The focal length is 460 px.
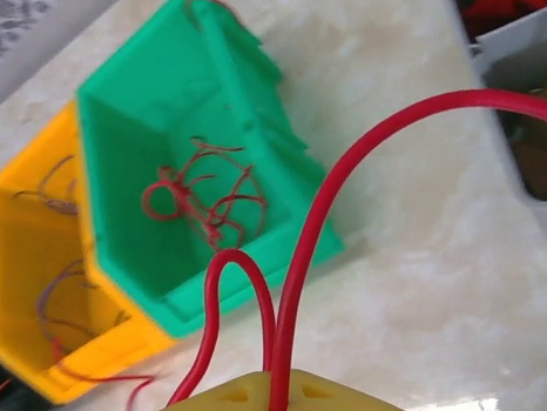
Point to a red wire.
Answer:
(359, 157)

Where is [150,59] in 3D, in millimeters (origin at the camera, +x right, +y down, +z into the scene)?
(-81, -97, 307)

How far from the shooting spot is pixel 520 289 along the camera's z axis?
0.206 m

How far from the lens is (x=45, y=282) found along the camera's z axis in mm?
353

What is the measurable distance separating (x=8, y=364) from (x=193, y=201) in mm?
167

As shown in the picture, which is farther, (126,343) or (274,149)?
(126,343)

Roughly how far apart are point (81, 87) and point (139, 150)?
2.30 inches

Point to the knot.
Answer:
(202, 201)

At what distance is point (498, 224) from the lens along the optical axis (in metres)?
0.218

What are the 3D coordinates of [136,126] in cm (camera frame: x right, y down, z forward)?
(-10.0, -5.8, 33.6)

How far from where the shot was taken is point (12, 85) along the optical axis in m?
0.583

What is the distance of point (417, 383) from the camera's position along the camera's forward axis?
0.219 meters

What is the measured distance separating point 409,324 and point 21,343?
0.260 m

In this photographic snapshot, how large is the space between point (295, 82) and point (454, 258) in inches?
6.25

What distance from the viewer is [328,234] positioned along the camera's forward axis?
0.235 metres

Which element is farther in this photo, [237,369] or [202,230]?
[202,230]

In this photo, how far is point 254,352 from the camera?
0.905ft

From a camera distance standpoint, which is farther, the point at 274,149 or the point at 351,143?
the point at 351,143

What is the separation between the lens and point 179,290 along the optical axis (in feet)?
0.857
